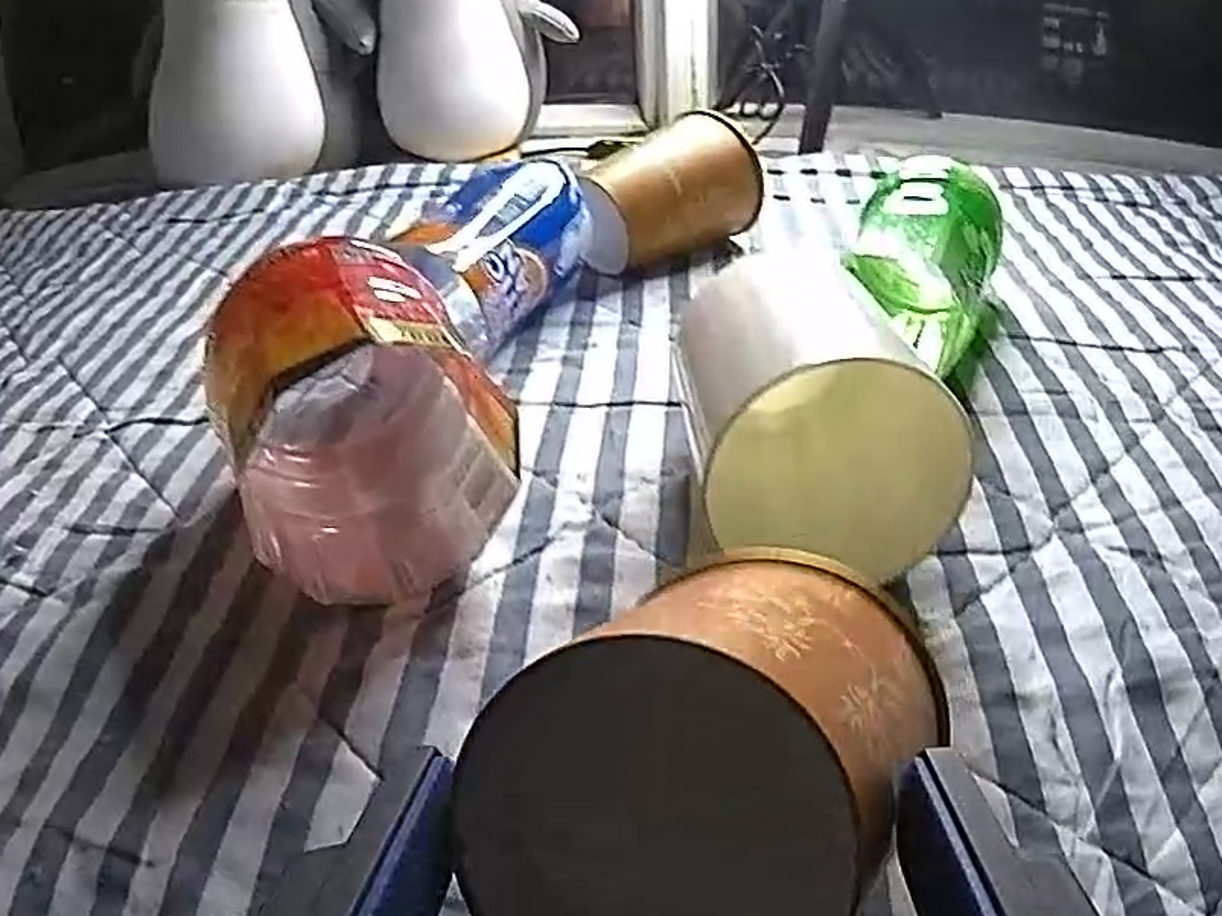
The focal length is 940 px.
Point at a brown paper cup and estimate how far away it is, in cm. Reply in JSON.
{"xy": [673, 795], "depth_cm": 10.5}
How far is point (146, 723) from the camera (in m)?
0.218
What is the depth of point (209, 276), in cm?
47.6
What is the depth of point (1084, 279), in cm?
45.3
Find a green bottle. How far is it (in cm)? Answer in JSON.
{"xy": [927, 238], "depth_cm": 33.6}
